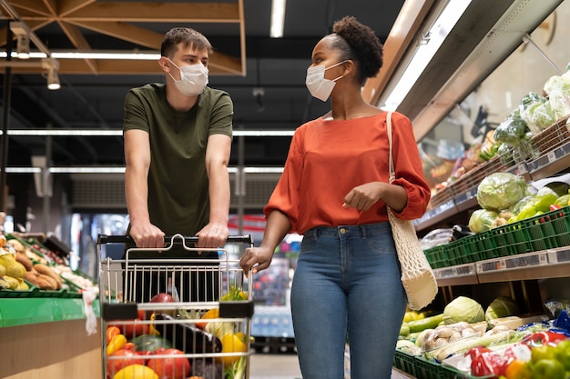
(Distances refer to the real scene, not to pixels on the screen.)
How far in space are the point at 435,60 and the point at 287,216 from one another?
2028mm

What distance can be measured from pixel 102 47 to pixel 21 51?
148 inches

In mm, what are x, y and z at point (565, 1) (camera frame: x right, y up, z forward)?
(1546, 1037, 3684)

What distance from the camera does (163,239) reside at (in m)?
2.05

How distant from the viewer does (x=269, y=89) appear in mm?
13867

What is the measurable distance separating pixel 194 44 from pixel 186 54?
0.05 meters

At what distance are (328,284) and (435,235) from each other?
2558 mm

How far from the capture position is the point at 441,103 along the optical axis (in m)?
5.10

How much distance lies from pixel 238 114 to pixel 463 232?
39.0 feet

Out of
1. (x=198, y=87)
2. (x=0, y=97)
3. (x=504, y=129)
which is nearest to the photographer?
(x=198, y=87)

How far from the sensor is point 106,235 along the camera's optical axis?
206 cm

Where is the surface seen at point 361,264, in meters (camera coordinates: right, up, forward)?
(0.24, -0.24, 2.12)

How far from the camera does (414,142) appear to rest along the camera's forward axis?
227cm

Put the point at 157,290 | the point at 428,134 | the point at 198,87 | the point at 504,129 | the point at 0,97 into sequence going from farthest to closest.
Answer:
the point at 0,97
the point at 428,134
the point at 504,129
the point at 198,87
the point at 157,290

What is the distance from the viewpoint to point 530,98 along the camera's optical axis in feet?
11.4

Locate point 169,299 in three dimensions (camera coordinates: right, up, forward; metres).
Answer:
(-0.35, -0.33, 2.01)

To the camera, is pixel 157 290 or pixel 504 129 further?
pixel 504 129

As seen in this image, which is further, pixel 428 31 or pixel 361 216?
pixel 428 31

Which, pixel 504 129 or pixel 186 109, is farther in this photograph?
pixel 504 129

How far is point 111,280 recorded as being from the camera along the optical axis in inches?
81.7

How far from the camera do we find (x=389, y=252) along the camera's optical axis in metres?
2.14

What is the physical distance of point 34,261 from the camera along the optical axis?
546 cm

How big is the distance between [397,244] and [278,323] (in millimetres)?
11362
